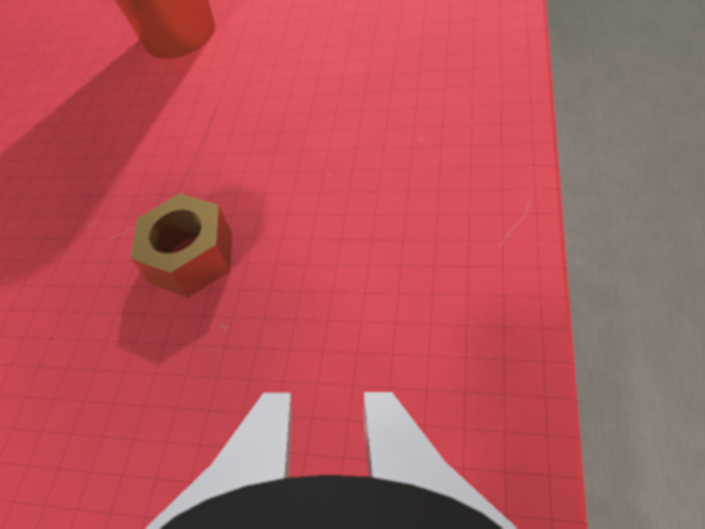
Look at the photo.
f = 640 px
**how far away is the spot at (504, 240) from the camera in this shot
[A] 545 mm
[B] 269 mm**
B

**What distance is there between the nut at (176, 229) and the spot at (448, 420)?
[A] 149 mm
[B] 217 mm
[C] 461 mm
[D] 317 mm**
A

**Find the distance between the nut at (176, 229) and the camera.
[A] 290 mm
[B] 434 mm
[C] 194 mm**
A

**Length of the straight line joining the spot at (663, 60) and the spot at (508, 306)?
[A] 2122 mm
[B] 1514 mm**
B

